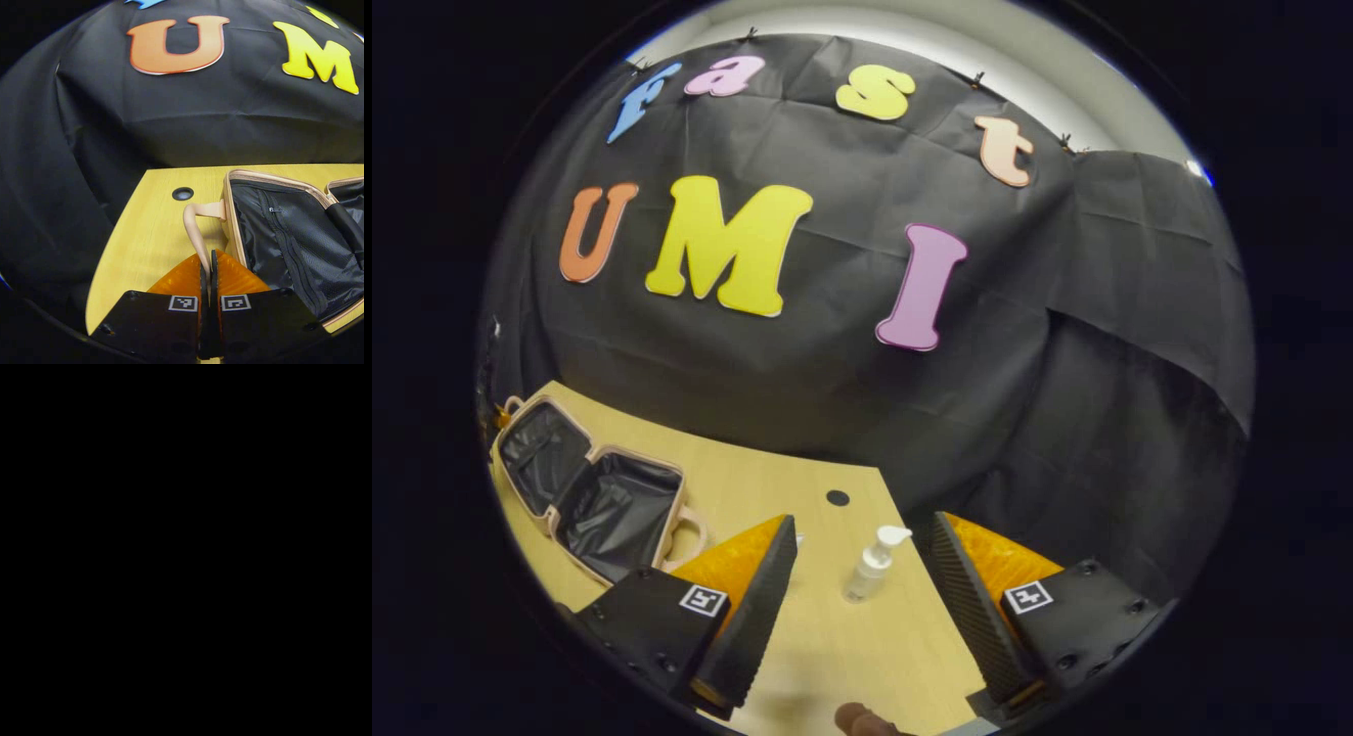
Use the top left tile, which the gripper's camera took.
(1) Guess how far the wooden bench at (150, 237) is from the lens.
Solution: 10.8 inches
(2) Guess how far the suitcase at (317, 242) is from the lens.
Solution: 6.0 inches
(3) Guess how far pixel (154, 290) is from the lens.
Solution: 3.0 inches
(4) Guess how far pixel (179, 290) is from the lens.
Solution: 3.0 inches
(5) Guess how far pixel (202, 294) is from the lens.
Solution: 2.8 inches
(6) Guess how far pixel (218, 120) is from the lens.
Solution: 15.1 inches
